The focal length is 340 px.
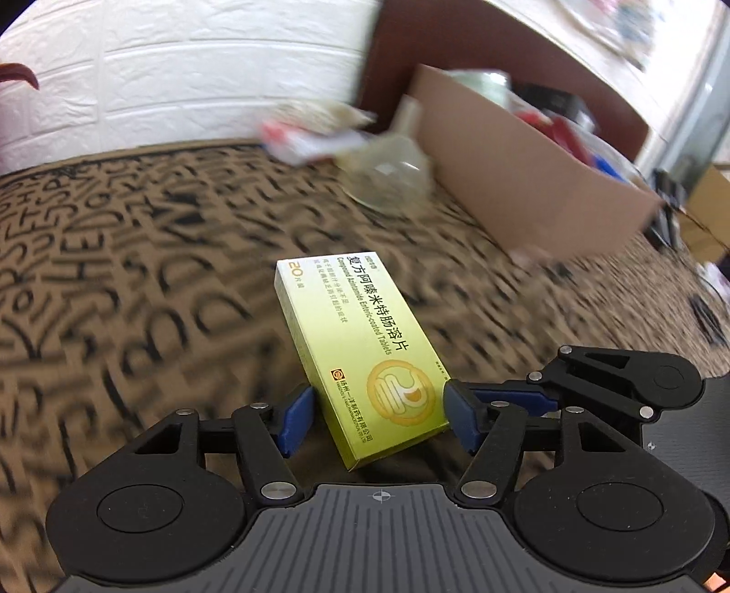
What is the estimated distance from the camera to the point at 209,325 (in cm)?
17.3

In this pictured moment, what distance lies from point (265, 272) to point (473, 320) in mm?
147

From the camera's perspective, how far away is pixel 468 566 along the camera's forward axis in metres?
0.041

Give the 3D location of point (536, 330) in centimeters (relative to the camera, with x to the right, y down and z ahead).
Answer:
(12.6, 1.6, 25.2)

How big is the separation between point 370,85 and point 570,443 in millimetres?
434

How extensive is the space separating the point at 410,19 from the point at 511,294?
351 mm

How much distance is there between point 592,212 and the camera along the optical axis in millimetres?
280

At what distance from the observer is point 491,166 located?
0.300m

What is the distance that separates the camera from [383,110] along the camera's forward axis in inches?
15.58

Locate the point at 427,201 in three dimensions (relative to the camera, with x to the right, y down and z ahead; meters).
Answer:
(0.049, -0.109, 0.331)

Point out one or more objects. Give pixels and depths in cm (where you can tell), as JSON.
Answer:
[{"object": "letter-patterned cloth", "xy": [136, 273], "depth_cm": 17.8}, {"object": "clear plastic funnel", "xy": [388, 178]}, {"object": "cardboard box", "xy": [524, 182], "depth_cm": 27.1}, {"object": "yellow-green medicine box", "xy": [365, 337], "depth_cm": 15.7}]

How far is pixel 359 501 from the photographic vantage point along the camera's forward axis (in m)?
0.058

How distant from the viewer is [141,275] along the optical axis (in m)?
0.178

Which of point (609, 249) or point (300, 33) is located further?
point (609, 249)

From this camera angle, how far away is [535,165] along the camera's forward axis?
0.256 metres

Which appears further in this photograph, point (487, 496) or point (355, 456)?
point (355, 456)

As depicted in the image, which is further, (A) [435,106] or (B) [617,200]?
(A) [435,106]

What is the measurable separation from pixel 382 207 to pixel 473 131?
0.430 feet
